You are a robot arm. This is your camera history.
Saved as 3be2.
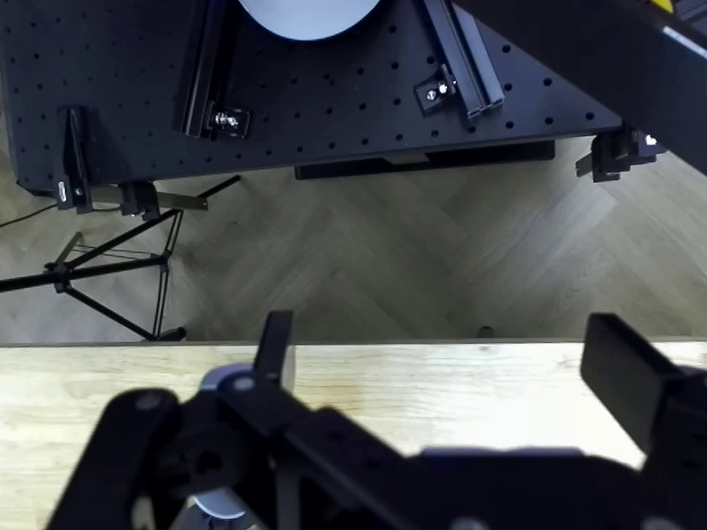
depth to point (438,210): 1.3 m
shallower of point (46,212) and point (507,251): point (507,251)
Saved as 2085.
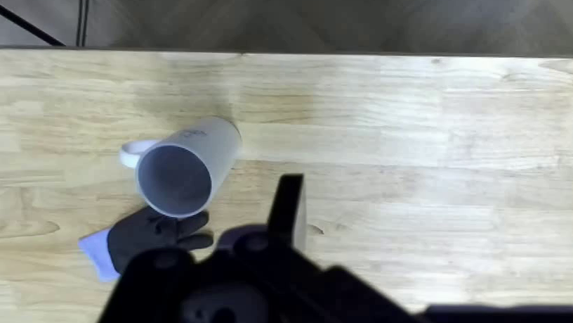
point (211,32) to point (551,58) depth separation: 0.8 m
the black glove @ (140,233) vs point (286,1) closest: the black glove @ (140,233)
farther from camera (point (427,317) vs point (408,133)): point (408,133)
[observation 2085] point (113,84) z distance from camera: 0.7 m
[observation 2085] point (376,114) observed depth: 0.6 m
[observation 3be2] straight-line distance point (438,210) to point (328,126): 0.8 m
